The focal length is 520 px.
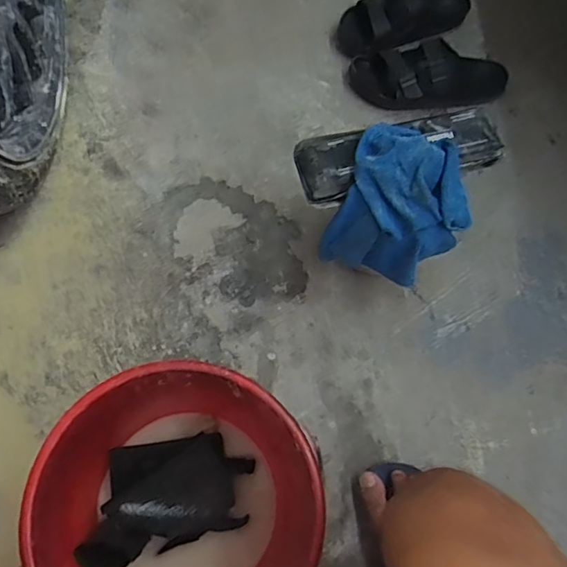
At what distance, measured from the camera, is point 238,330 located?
79.3 centimetres

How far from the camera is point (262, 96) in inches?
39.25

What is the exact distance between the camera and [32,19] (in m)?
0.834

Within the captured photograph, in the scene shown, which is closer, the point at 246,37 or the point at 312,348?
the point at 312,348

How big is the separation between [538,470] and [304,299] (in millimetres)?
416

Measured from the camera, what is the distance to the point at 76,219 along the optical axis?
844 mm

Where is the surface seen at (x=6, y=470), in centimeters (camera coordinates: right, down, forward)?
(-37.3, 25.2, 68.6)

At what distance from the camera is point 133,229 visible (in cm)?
84.1

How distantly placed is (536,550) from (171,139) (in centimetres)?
82.3

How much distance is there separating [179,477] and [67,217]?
1.550 feet

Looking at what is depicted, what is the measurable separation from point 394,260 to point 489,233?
23.8cm

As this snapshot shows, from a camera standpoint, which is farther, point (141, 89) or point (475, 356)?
point (141, 89)

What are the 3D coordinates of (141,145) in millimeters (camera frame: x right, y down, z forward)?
(-249, -241, 899)

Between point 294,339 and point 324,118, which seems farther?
point 324,118

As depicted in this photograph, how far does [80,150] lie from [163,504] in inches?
24.07

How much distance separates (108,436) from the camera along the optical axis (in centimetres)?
62.9

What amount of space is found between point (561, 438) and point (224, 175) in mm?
670

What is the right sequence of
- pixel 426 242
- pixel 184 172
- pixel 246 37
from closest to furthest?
pixel 426 242, pixel 184 172, pixel 246 37

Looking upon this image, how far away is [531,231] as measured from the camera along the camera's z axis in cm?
93.2

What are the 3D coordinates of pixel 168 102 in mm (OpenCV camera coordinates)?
(-208, -327, 931)

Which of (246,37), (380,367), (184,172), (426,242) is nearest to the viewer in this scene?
(426,242)

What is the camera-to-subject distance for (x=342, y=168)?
0.671 meters

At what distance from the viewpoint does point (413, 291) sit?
2.821 feet
